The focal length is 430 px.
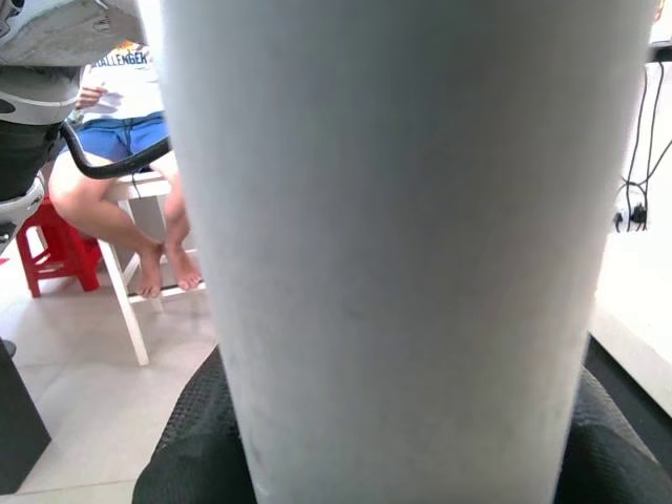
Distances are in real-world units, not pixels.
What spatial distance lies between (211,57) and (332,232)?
0.076 ft

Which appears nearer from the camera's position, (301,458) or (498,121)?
(498,121)

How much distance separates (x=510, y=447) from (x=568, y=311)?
0.86 inches

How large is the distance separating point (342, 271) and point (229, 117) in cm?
2.2

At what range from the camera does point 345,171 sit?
4.6cm

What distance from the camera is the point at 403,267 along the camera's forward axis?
1.92 inches

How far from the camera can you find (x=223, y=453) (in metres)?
0.062

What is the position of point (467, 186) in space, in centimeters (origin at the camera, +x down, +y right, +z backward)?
(-0.6, 1.4, -4.5)

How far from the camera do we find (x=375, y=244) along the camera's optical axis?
0.048 metres

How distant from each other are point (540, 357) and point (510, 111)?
0.032 m

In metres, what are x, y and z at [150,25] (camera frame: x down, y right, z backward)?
(-0.026, -0.022, -0.050)

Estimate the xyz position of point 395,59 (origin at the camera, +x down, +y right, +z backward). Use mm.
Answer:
(-18, 6, -41)

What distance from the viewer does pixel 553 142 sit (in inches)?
1.73

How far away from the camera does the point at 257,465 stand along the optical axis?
0.214 ft

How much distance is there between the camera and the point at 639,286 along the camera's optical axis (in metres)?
0.300

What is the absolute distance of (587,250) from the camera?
0.052 meters

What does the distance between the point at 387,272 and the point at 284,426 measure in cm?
3.0

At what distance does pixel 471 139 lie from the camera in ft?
0.141

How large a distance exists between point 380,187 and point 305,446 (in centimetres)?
4.0

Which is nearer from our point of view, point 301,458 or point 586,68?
point 586,68
